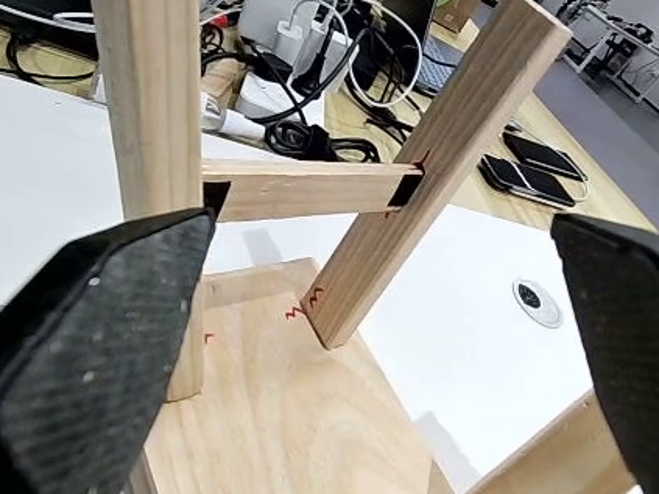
Operator: Assess if the spot at pixel x=91, y=285 is at a larger distance from the camera than the spot at pixel x=296, y=299. Write 1 for yes and 0 for no.
Robot: 0
Operator: Give me the depth of the spot at pixel x=164, y=324.
Robot: The camera is 7.9 cm from the spot at pixel x=164, y=324.
Operator: Estimate how far from the lens the spot at pixel x=131, y=128 is.
Robot: The spot at pixel x=131, y=128 sits about 11.8 cm away.
